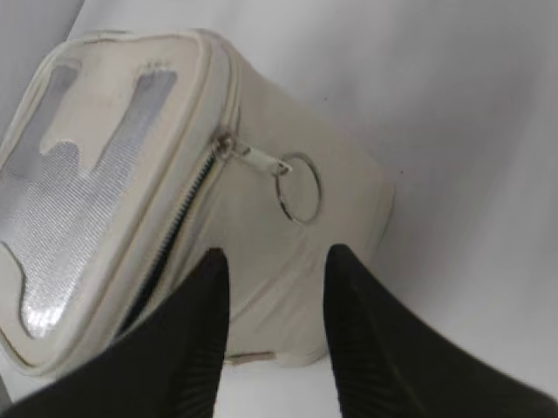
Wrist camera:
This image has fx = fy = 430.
Query: Report fingertip-to-zipper track seen at column 163, row 252 range. [inches]
Result: 1.8 inches.
Query: What's the approach distance from the fingertips to the bag seen at column 158, row 178 in inches?
Result: 1.3 inches.
Query: need to line up on the bag seen at column 158, row 178, how much each way
[inches]
Result: Left by 1.5 inches, up by 0.7 inches.
